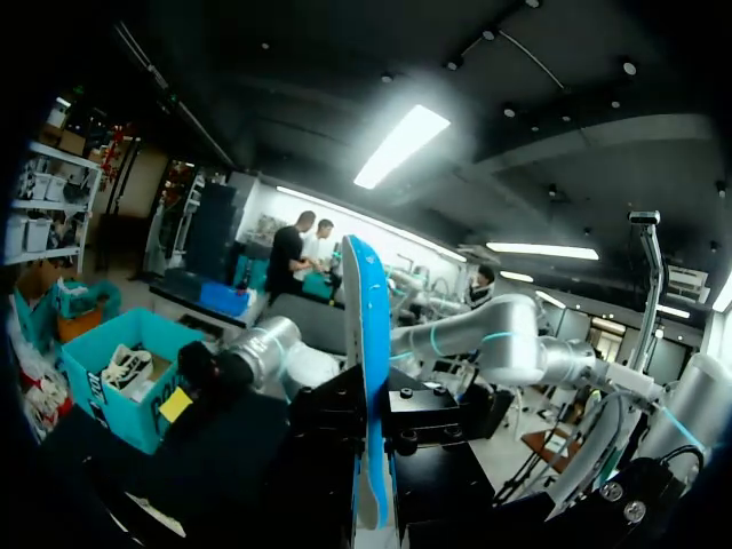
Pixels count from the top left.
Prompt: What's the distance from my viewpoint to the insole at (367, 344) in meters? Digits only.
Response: 0.10

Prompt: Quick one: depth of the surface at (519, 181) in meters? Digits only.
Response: 2.58

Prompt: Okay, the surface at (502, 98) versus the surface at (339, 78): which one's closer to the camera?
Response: surface at (502, 98)

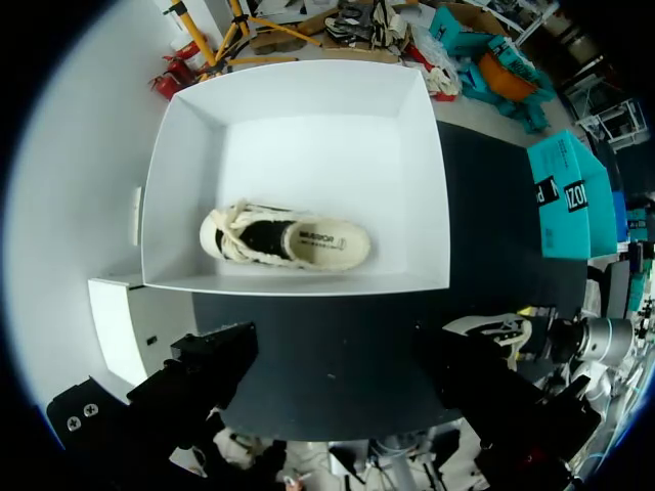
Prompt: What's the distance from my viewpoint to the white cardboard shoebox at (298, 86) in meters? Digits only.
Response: 0.26

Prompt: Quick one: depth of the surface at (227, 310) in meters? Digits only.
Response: 0.34

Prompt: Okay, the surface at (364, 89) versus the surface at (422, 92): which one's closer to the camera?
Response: surface at (422, 92)

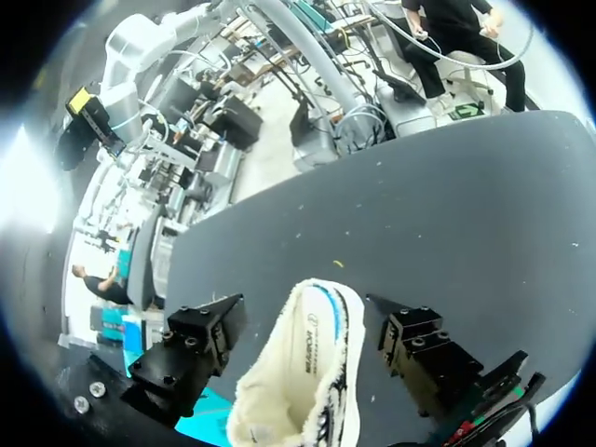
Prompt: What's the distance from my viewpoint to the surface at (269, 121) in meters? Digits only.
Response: 2.02

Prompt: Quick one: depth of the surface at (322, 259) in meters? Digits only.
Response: 0.24

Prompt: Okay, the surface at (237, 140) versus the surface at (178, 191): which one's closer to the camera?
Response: surface at (237, 140)

